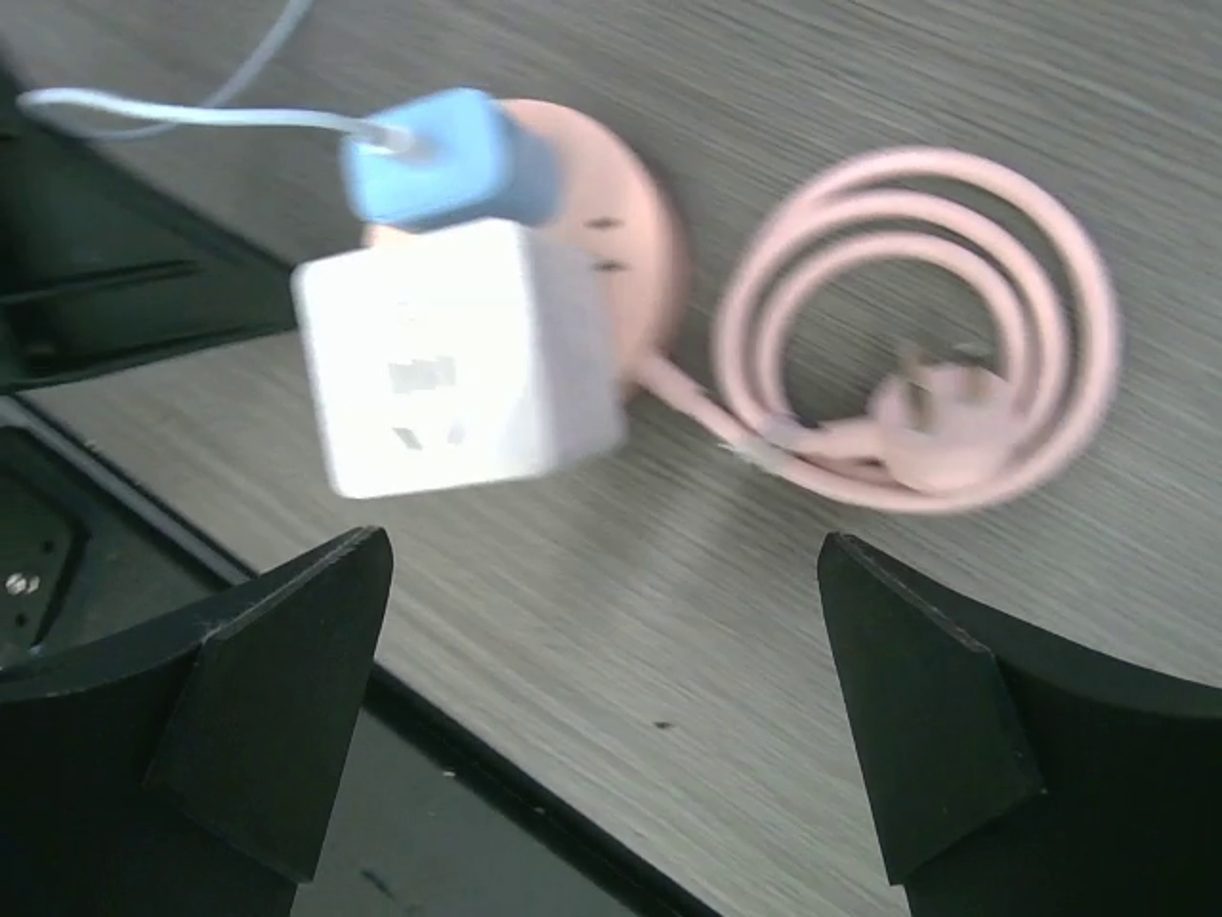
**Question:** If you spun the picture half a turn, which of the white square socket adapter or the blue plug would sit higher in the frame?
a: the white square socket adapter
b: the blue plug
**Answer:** a

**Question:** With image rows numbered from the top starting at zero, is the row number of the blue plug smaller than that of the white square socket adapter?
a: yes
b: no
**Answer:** a

